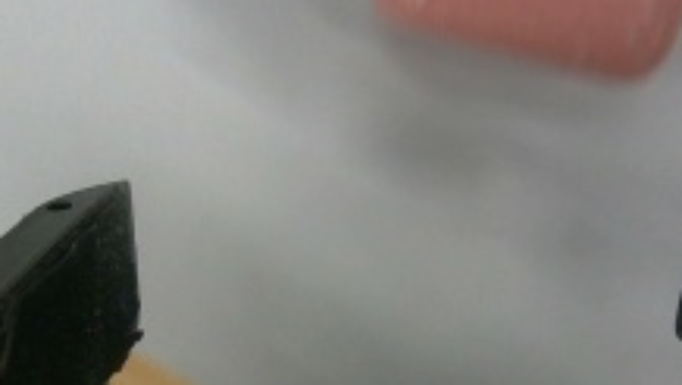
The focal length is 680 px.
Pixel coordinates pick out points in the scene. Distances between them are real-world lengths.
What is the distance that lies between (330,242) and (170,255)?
1.57 inches

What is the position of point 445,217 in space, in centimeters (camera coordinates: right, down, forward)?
(2.4, 0.6, 15.8)

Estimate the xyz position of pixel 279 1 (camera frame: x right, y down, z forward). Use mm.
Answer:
(-13, -40, 144)

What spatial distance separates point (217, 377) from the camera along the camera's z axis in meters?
0.179

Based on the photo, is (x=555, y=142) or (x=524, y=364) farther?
(x=524, y=364)

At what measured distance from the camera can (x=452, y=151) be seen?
152mm

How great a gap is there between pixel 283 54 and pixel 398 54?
0.025 metres

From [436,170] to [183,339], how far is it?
3.11 inches

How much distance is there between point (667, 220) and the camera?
6.01 inches

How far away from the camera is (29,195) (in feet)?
0.543

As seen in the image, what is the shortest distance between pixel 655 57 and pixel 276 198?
85mm

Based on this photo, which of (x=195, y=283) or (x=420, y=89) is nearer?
(x=420, y=89)

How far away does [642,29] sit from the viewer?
0.366 ft

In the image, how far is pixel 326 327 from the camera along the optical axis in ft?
0.560

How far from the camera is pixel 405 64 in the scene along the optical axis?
0.146 m

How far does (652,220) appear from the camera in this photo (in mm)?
153

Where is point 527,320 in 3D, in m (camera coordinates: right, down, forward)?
(0.045, 0.031, 0.165)

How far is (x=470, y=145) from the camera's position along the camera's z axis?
0.495 ft

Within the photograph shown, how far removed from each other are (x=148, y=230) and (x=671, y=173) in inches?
4.78

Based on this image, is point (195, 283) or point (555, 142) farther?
point (195, 283)
